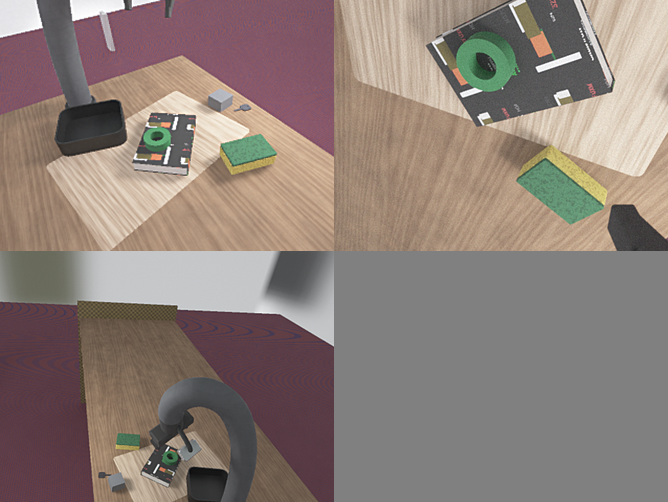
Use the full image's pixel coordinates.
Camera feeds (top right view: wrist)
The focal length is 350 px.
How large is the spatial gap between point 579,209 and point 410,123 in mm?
276

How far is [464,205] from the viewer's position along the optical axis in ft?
1.99

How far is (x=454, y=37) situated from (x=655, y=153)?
26.1cm

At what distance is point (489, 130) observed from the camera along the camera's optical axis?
47.7 cm

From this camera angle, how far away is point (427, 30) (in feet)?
1.36

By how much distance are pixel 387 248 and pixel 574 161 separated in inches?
23.36

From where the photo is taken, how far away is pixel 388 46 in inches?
17.86

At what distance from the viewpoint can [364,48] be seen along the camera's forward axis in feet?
1.55

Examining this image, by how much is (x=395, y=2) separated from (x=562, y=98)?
227mm

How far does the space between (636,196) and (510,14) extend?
0.924ft

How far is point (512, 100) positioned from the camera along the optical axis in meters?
0.40

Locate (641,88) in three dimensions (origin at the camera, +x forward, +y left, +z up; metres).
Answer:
(0.362, -0.144, 0.038)

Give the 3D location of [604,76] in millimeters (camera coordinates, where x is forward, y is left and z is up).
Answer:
(341, -100, 48)

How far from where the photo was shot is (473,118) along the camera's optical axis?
439 mm

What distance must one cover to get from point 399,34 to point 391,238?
536mm

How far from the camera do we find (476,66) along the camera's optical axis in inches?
15.03

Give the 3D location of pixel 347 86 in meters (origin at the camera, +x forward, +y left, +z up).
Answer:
(0.533, 0.239, 0.060)

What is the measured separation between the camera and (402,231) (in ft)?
2.48
